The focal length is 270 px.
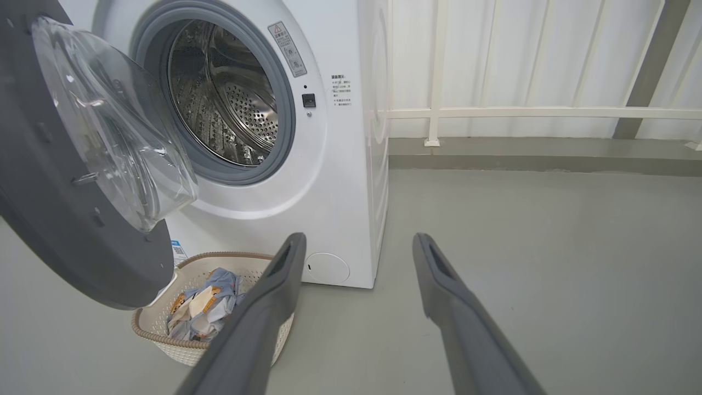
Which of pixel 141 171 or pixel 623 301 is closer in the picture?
pixel 141 171

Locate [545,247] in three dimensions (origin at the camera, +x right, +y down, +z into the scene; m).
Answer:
(0.527, 0.136, 0.717)

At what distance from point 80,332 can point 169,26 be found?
2.392ft

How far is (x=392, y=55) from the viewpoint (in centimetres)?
110.0

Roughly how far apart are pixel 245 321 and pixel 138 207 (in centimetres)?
32.9

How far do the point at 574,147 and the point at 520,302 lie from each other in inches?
34.76

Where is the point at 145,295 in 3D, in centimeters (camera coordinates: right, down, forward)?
(-22.1, 10.8, 29.0)

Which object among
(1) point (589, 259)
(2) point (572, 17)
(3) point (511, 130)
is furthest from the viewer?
(3) point (511, 130)

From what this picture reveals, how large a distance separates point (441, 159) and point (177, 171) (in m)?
1.033

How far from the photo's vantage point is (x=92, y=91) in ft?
0.867

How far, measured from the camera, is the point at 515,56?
3.357 ft

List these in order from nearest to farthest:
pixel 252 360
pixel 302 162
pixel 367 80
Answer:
pixel 252 360, pixel 367 80, pixel 302 162

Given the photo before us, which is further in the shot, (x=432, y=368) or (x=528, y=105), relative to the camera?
(x=528, y=105)

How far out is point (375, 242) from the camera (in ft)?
2.021

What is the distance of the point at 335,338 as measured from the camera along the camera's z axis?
1.819 ft

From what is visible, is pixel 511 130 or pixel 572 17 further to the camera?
pixel 511 130

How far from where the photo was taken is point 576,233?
749mm

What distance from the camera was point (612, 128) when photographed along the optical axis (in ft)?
3.655

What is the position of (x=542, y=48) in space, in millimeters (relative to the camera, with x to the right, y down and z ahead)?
(703, -541, 959)

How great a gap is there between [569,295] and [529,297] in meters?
0.088

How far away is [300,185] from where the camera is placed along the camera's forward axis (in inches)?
21.26

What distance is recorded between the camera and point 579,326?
0.517 m

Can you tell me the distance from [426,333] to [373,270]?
0.536ft
